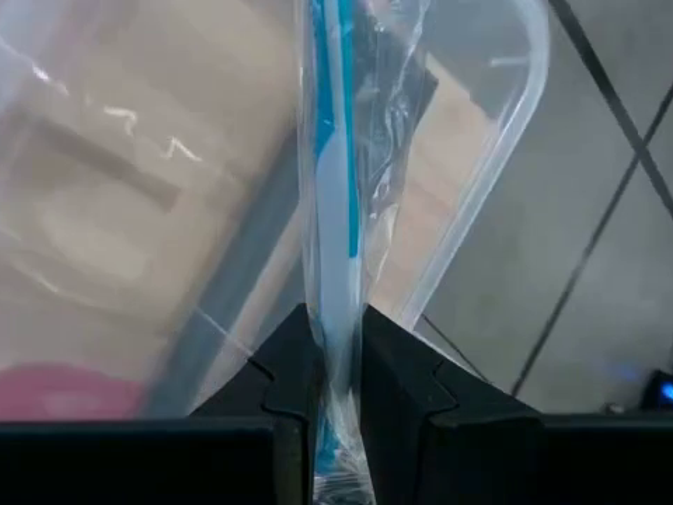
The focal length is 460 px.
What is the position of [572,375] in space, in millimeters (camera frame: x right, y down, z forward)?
(1264, 660, 2556)

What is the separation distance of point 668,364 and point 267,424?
13.403 ft

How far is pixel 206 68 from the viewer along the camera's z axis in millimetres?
262

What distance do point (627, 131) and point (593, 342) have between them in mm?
1120

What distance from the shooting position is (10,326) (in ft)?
0.773

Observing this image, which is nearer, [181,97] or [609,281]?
[181,97]

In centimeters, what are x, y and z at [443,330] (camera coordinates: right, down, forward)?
(41.7, 30.6, 184.0)

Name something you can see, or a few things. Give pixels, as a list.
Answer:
- clear bin [459,138]
- stick [334,298]

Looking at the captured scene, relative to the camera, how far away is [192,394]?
0.313m

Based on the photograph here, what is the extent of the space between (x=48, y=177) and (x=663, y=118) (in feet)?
9.530

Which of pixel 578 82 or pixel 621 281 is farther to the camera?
pixel 621 281

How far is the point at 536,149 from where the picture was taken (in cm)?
188.6

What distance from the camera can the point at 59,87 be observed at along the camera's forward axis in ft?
0.727

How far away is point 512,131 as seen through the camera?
20.5 centimetres

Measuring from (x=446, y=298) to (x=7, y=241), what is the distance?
1692 millimetres

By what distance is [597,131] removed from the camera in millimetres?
2108

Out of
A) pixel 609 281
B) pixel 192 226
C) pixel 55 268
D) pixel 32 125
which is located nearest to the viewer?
pixel 32 125

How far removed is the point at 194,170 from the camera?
0.274 meters
